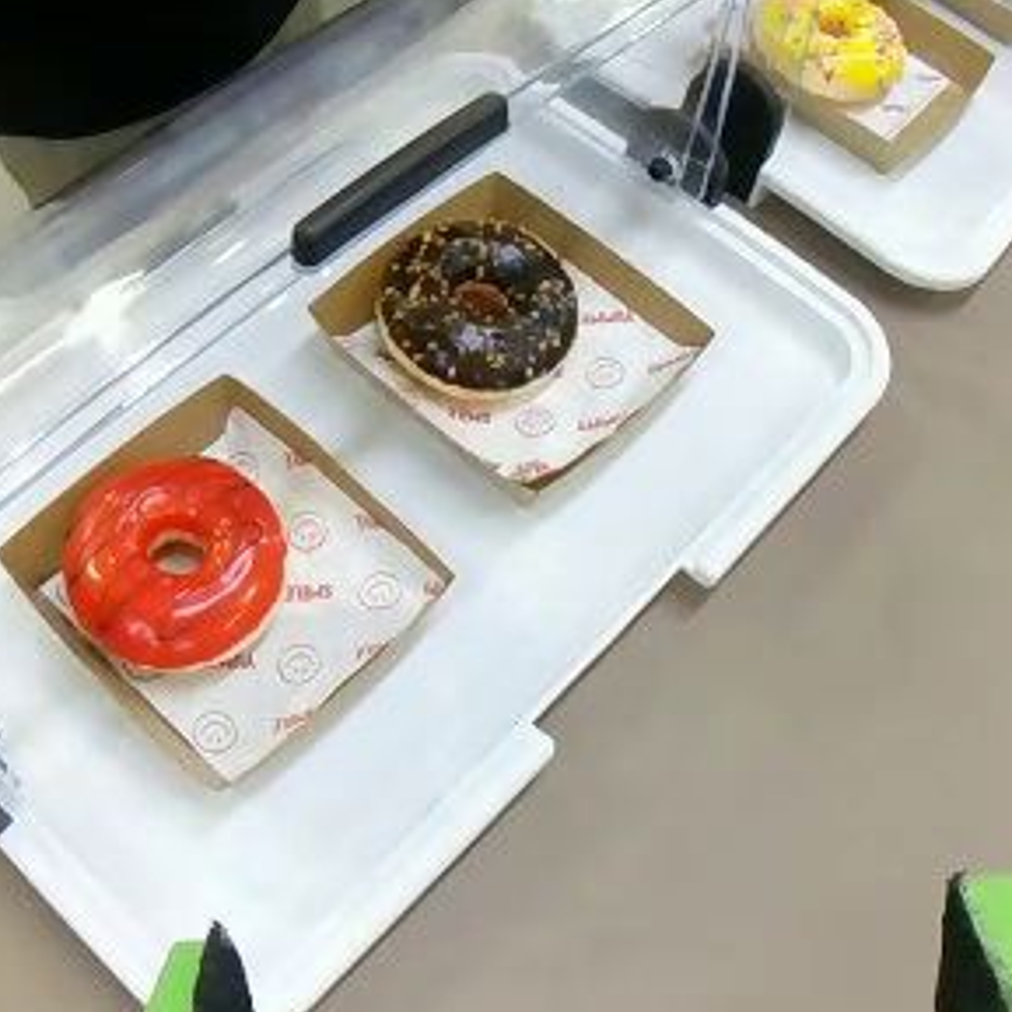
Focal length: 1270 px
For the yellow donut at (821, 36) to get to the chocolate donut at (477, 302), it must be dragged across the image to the left.
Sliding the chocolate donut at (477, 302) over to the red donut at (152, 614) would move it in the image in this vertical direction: down.
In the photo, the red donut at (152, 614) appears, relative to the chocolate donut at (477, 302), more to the left.
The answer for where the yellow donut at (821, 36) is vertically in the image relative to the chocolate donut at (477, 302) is up.
